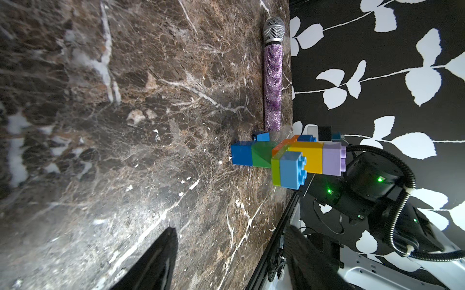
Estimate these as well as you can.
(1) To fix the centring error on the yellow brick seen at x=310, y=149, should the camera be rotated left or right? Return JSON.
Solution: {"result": "right"}
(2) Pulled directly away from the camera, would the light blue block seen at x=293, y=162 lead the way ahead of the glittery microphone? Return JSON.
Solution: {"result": "no"}
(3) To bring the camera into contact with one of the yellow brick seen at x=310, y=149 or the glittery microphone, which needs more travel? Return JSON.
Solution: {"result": "the glittery microphone"}
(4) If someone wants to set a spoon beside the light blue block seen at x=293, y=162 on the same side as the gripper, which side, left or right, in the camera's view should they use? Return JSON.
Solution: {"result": "left"}
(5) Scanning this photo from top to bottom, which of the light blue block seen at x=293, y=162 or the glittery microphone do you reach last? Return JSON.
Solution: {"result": "the light blue block"}
